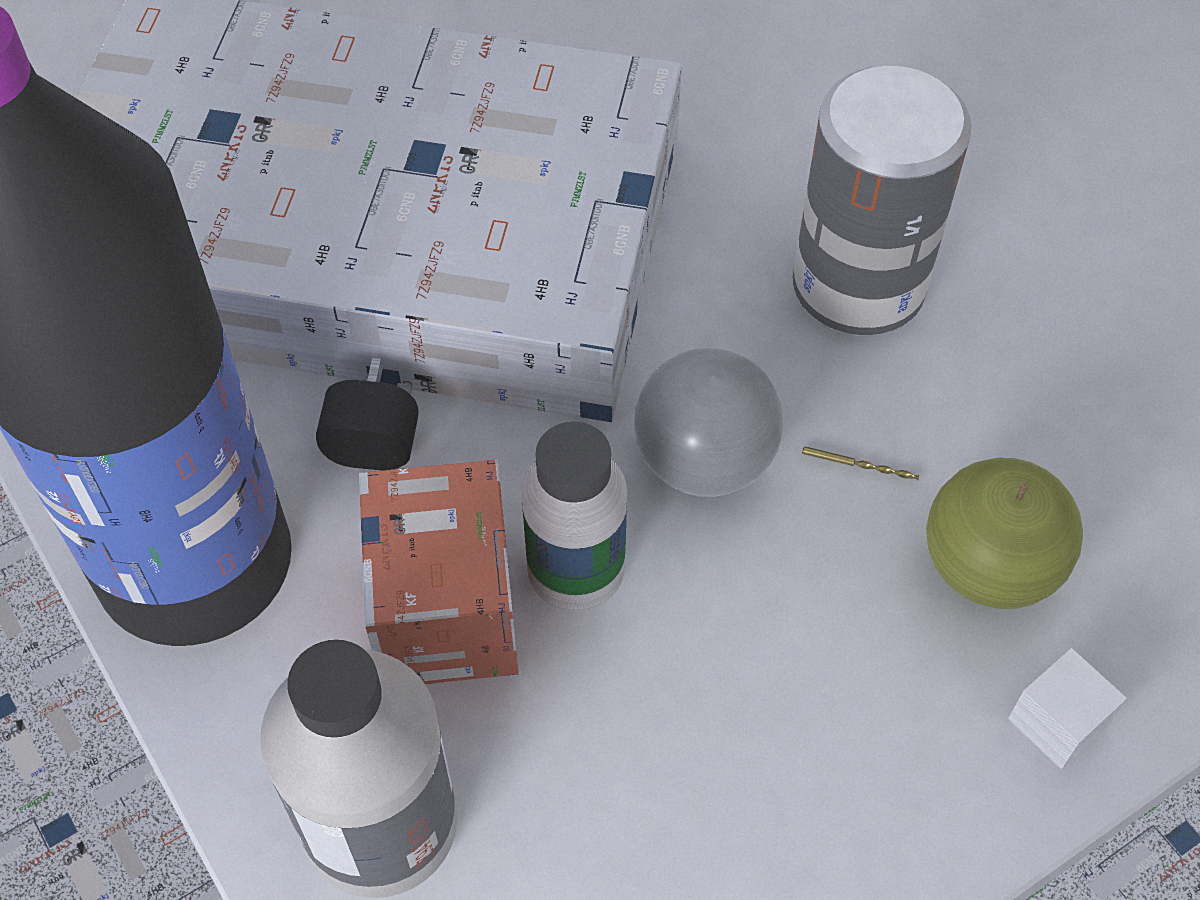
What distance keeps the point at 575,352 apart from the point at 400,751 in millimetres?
224

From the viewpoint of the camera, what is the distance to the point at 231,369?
605mm

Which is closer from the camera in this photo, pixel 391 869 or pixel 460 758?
pixel 391 869

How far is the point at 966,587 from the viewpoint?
680 millimetres

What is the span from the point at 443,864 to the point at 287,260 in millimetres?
281

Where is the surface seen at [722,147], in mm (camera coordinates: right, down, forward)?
(65, -160, 852)

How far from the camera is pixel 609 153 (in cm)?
77.4

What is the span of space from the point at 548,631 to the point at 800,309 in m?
0.213

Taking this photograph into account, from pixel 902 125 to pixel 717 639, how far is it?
0.775 feet

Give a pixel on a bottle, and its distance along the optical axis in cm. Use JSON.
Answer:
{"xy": [361, 768], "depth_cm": 55.1}

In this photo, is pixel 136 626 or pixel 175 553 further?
pixel 136 626

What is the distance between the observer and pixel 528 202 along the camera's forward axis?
0.758 m

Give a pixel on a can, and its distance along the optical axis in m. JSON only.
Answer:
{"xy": [878, 197], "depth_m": 0.698}

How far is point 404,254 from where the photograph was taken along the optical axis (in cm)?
74.1

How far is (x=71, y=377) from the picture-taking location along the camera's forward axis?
52.7 cm

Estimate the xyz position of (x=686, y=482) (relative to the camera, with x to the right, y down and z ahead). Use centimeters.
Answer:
(3.8, 1.4, 70.4)

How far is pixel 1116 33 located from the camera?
2.946ft

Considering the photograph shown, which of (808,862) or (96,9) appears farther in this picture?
(96,9)

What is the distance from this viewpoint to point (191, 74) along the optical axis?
2.630 ft
